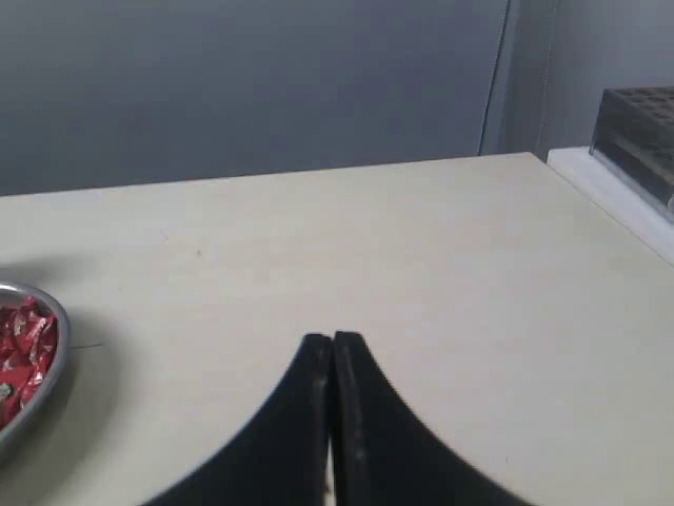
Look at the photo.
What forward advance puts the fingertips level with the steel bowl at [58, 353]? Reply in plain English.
About 8.2 in, forward only.
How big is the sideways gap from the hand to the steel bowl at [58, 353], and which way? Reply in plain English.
Best guess: 7.4 in left.
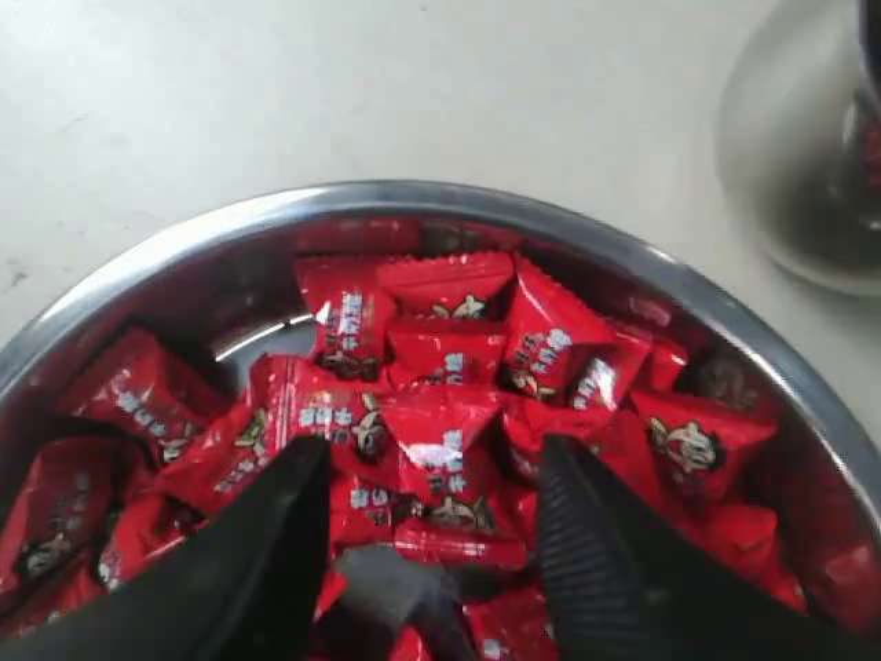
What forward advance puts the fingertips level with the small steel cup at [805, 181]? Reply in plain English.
About 1.1 in, forward only.
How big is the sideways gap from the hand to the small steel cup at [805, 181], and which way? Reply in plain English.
Best guess: 2.8 in right.
